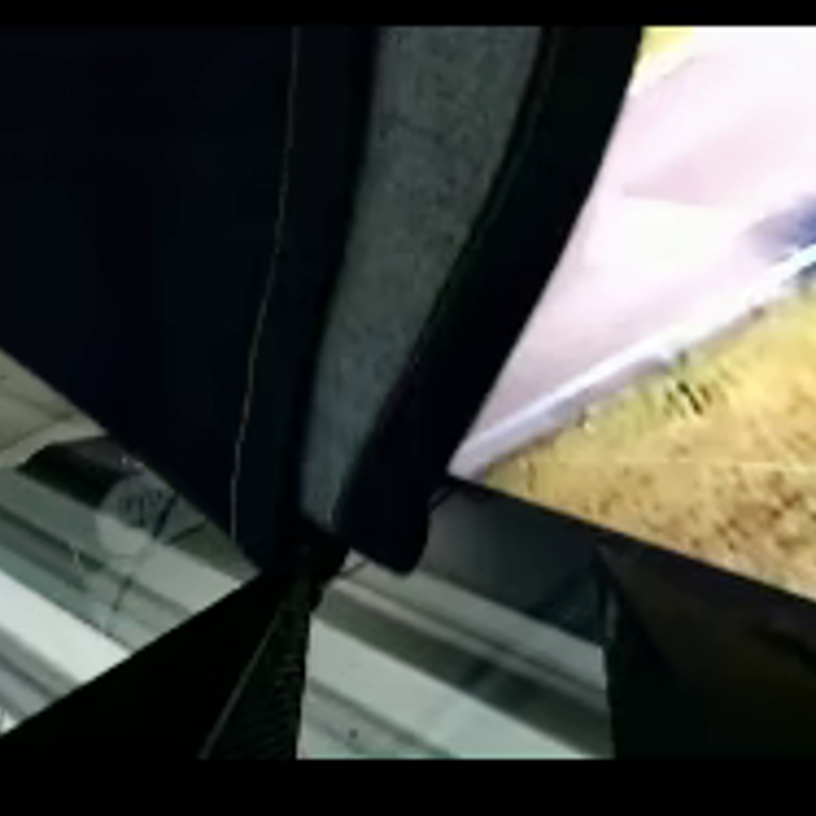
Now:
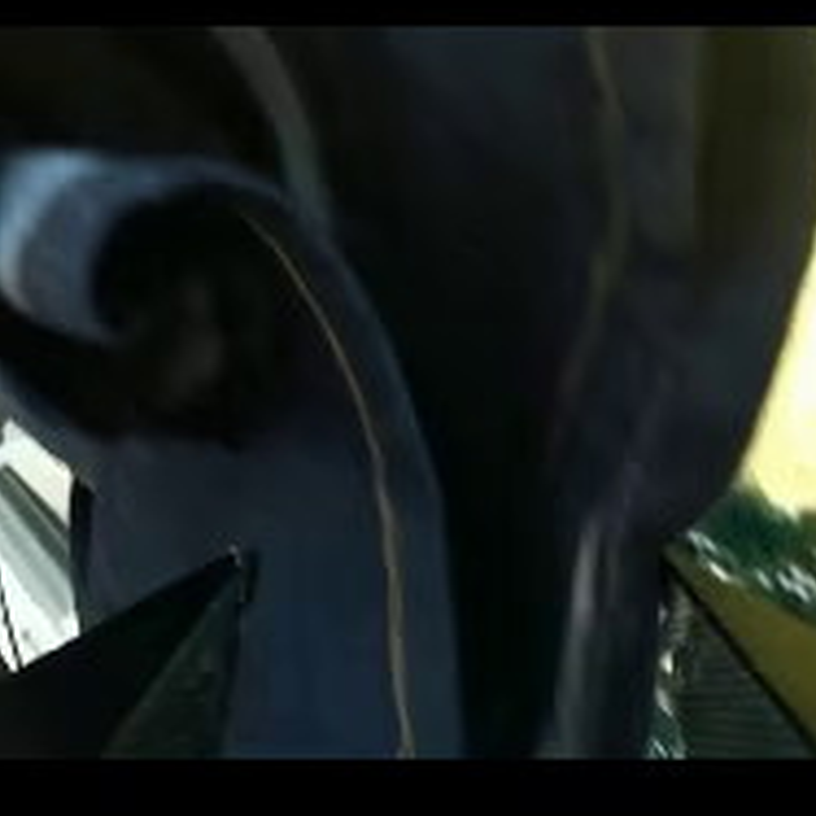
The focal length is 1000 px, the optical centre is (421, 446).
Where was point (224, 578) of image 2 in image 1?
on the gripper
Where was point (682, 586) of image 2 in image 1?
on the gripper
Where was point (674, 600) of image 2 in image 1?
on the gripper
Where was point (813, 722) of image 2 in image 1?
on the gripper
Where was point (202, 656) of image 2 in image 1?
on the gripper
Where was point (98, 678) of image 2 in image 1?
on the gripper
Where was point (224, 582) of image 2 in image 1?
on the gripper
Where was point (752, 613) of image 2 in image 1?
on the gripper
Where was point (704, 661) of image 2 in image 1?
on the gripper
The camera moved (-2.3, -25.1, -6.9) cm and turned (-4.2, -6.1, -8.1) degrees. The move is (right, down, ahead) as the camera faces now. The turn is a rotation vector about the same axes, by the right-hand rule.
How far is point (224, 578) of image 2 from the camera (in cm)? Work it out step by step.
Match in image 1: it moves with the camera, so can't triangulate
Depth ≈ 15.0 cm
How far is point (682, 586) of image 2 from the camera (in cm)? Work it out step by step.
Match in image 1: it moves with the camera, so can't triangulate
Depth ≈ 14.9 cm
